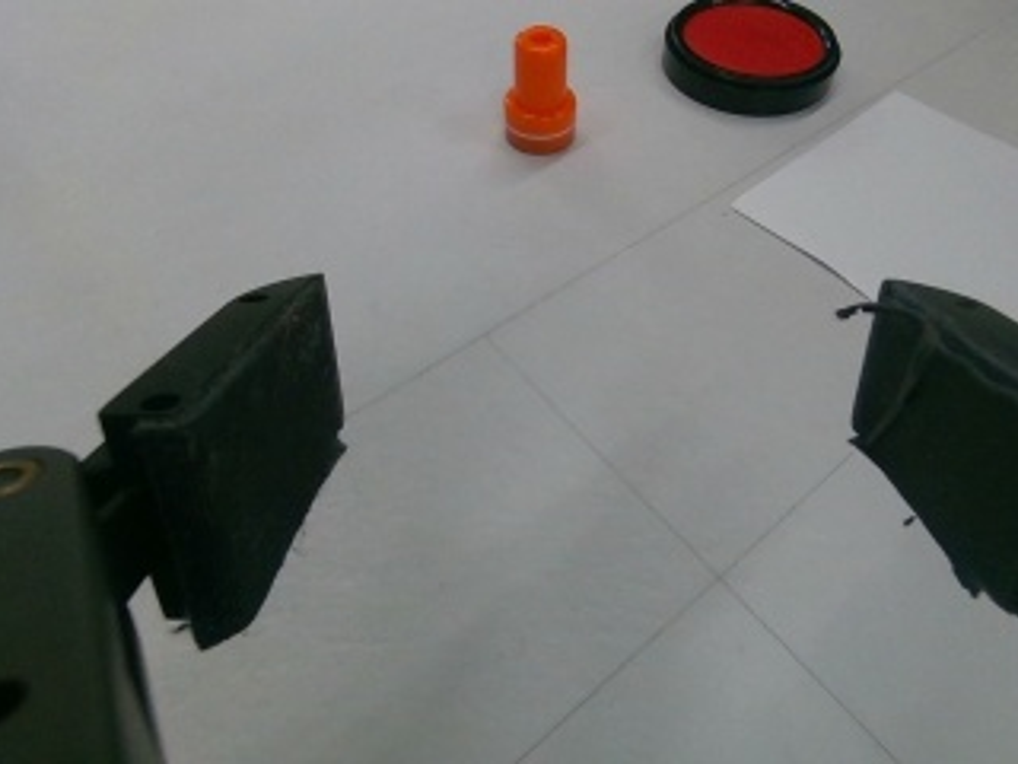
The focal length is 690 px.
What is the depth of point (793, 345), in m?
0.199
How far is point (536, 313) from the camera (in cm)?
20.3
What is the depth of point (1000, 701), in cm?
14.5
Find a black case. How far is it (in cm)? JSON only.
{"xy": [752, 49], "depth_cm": 26.7}
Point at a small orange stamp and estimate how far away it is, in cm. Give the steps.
Location: (539, 90)
Endpoints: (510, 89), (571, 89)
Span in pixels = 571 - 510 = 61 px
Real span: about 2.1 cm
Distance from the camera = focal length * real span / span in pixels = 690 * 2.1 / 61 = 23.8 cm
